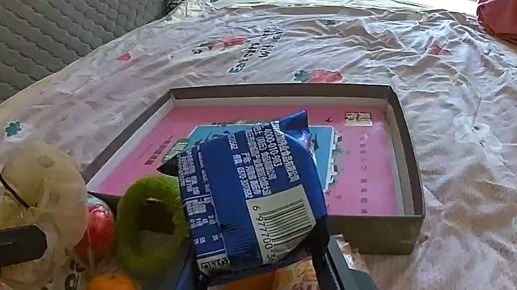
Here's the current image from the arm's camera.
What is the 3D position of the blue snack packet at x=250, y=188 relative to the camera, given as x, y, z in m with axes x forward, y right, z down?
[0.113, -0.003, 0.009]

